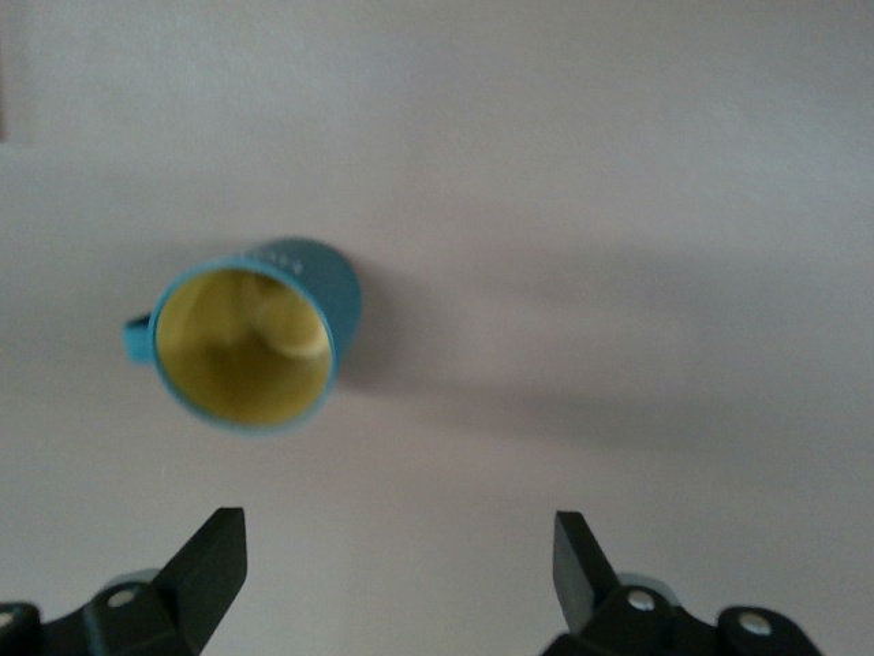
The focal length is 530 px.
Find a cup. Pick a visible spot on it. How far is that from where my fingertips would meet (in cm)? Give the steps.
Where the fingertips would meet: at (405, 522), depth ≈ 16.4 cm
Cup: at (247, 335), depth ≈ 32.4 cm
Forward = object depth − fingertip depth = 32.4 − 16.4 = 16.0 cm
Right of the fingertips ≈ -10.7 cm
Down from the fingertips ≈ -5.6 cm
Distance = √(forward² + right² + down²) = √(16.0² + (-10.7)² + (-5.6)²) = 20.0 cm
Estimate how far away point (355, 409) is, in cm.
34.4
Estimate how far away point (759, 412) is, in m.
0.338
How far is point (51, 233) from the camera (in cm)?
31.4
